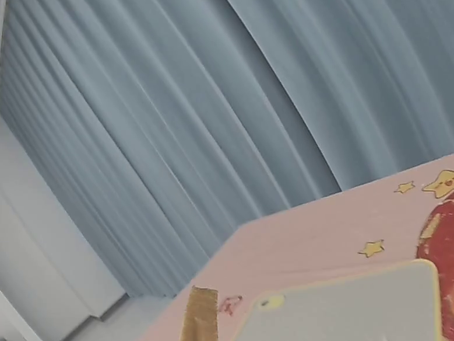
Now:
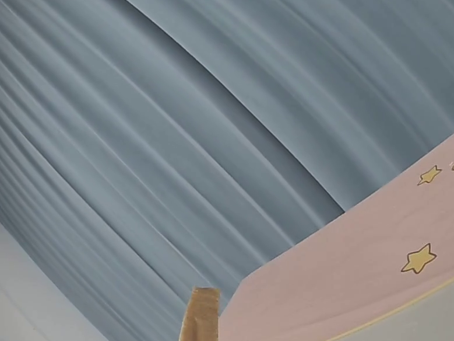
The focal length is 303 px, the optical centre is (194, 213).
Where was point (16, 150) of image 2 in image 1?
[37, 60]
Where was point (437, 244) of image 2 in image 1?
[388, 242]
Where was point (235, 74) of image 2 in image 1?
[272, 38]
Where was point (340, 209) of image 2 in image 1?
[336, 186]
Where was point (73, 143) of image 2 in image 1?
[99, 65]
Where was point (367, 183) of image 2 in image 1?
[367, 169]
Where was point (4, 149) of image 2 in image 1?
[25, 56]
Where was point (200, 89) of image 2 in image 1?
[236, 43]
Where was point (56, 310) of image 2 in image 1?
[52, 218]
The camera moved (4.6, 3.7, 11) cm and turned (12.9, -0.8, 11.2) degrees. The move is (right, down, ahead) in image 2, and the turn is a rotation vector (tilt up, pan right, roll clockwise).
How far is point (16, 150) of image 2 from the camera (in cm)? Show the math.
In image 1: (37, 60)
Lens distortion: too large to triangulate
Depth by eye ≈ 211.6 cm
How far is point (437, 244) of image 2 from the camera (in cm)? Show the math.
In image 1: (388, 242)
Lens distortion: too large to triangulate
Depth by eye ≈ 23.6 cm
